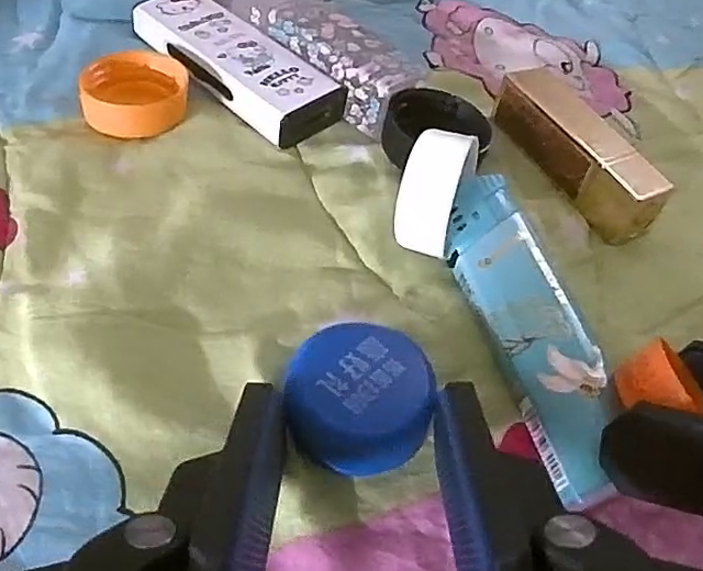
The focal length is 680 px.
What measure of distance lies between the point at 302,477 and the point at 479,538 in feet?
0.16

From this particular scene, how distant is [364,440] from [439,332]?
4.0 cm

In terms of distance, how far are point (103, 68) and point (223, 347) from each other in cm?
9.2

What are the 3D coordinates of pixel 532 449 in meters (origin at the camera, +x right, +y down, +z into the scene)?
(0.037, 0.034, 0.134)

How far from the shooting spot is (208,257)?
0.494 feet

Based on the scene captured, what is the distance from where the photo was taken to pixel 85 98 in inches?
6.45

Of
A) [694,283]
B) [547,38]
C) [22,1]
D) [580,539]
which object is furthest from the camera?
[547,38]

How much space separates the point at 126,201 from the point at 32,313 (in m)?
0.04

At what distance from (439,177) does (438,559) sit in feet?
0.26

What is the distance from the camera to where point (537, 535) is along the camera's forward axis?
7.9cm

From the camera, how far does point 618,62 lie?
0.25 m

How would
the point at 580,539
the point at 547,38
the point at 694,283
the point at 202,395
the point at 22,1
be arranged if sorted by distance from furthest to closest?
1. the point at 547,38
2. the point at 22,1
3. the point at 694,283
4. the point at 202,395
5. the point at 580,539

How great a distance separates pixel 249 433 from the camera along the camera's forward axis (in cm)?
10.6

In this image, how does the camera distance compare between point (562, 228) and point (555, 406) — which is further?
point (562, 228)

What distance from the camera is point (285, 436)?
0.12 metres

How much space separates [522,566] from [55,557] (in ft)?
0.26

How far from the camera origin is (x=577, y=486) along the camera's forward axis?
12.5 cm

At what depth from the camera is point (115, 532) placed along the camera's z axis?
0.262 feet

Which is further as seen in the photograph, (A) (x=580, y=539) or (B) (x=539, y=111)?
(B) (x=539, y=111)

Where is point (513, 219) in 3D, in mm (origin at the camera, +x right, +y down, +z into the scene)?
(39, -16, 157)

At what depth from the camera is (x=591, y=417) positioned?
130mm

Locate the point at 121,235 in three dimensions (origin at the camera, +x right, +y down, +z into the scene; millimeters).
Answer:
(-53, -11, 150)

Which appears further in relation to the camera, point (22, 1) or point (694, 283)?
point (22, 1)
